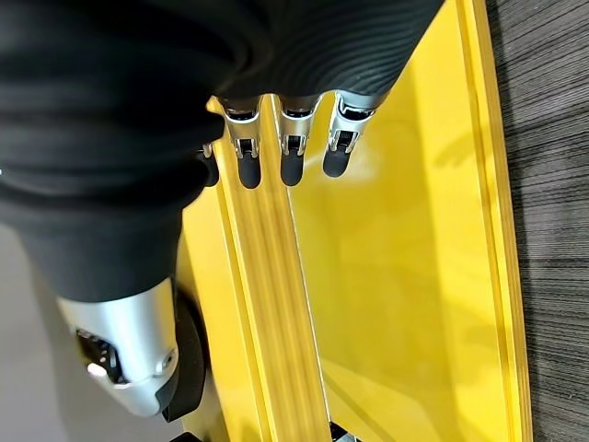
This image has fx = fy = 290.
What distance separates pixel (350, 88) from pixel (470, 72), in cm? 28.6
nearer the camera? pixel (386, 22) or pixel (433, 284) pixel (386, 22)
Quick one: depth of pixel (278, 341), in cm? 14.6
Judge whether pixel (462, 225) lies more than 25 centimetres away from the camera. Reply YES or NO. YES
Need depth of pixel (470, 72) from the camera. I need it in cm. 28.5
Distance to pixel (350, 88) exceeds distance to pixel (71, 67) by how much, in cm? 4.6
